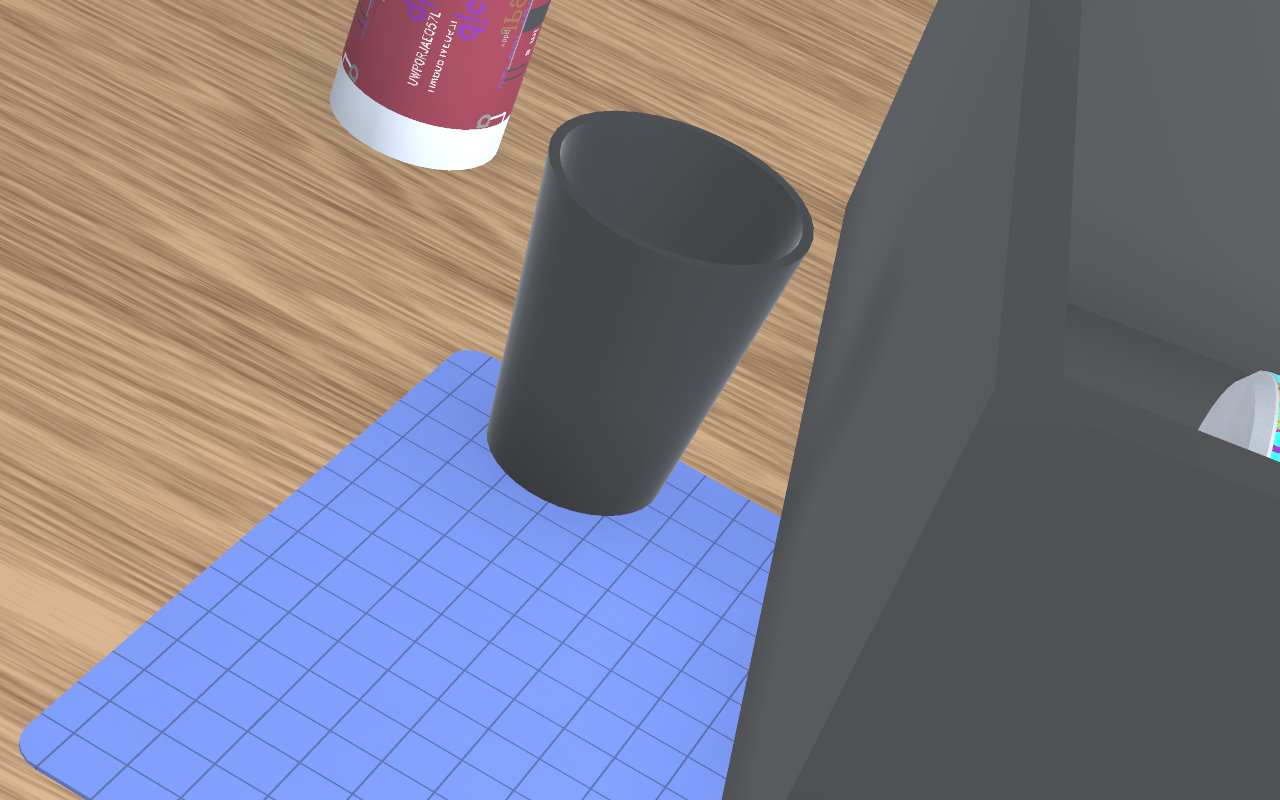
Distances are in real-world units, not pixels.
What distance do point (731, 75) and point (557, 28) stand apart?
0.212ft

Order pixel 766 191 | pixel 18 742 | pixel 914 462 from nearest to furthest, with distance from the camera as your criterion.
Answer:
pixel 914 462 → pixel 18 742 → pixel 766 191

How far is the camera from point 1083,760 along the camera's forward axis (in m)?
0.50

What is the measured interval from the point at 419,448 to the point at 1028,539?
24.5 cm

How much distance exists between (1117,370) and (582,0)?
239 millimetres

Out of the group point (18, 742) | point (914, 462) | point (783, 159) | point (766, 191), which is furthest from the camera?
point (783, 159)

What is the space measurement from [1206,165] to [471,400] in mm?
267

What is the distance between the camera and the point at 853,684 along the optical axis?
0.50 m

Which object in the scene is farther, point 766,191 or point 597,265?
point 766,191

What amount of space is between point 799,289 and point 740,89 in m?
0.12

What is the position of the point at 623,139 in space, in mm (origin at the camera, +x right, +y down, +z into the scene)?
(-4, -68, 683)

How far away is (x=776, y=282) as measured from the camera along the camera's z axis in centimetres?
64.7

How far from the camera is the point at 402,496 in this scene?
66.6 cm

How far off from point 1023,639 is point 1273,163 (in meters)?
0.38

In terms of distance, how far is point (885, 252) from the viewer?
0.71 m

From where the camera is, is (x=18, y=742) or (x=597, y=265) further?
(x=597, y=265)

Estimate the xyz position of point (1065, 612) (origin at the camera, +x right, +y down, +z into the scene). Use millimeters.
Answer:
(79, 39, 484)

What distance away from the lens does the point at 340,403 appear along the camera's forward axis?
2.264 ft

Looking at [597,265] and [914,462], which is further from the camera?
[597,265]

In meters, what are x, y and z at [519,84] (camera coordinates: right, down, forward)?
(-0.037, -0.097, 0.808)

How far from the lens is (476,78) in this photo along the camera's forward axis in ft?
2.58

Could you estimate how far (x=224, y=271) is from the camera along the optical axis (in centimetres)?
72.2

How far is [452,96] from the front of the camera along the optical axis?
2.589ft
